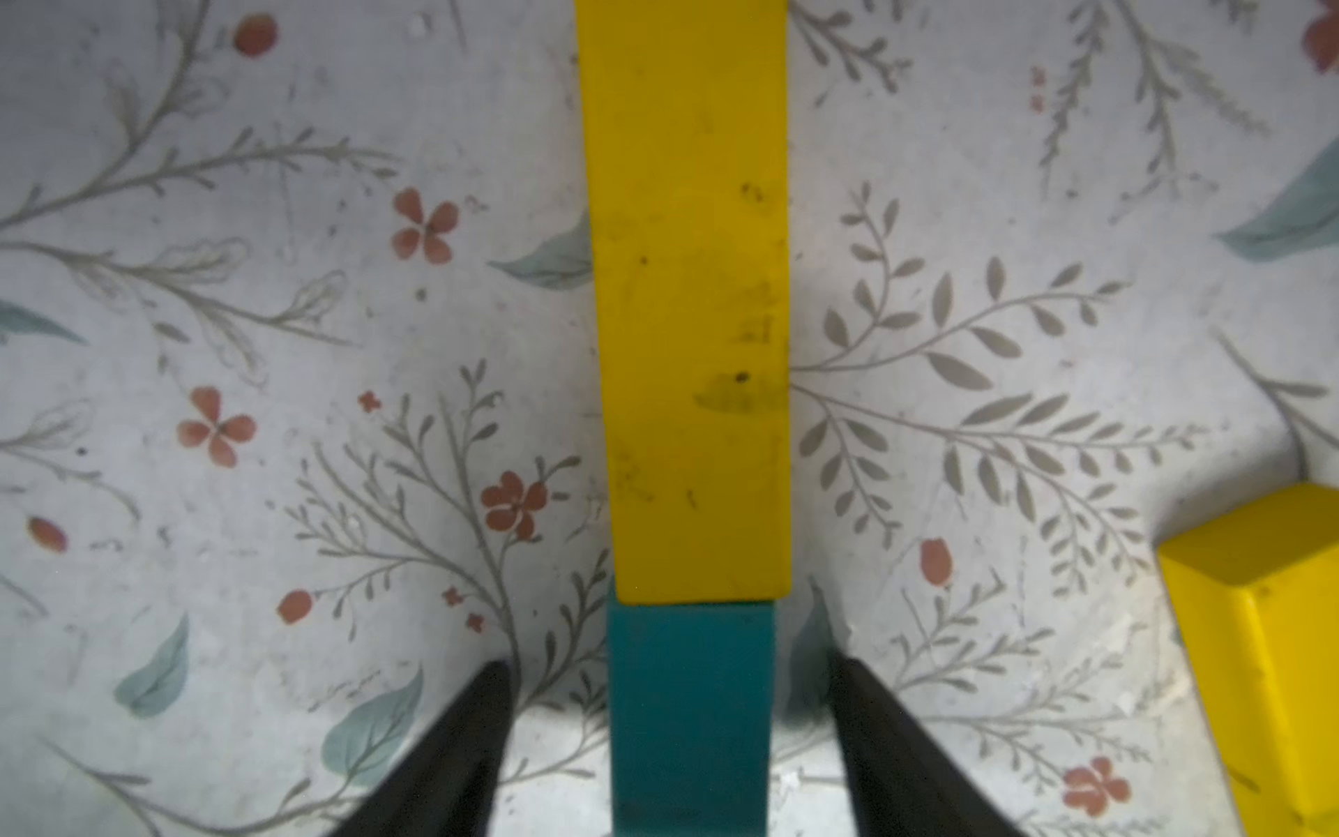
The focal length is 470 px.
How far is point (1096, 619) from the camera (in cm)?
9.2
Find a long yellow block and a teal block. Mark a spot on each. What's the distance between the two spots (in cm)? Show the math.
Long yellow block: pixel (689, 289), depth ~ 6.9 cm
Teal block: pixel (689, 718), depth ~ 8.1 cm
Difference in the image plane ~ 6.6 cm
Depth difference = 8.1 - 6.9 = 1.2 cm
Distance = sqrt(difference in the image plane**2 + depth difference**2) = sqrt(6.6**2 + 1.2**2) = 6.7 cm
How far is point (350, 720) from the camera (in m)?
0.097
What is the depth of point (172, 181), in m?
0.080
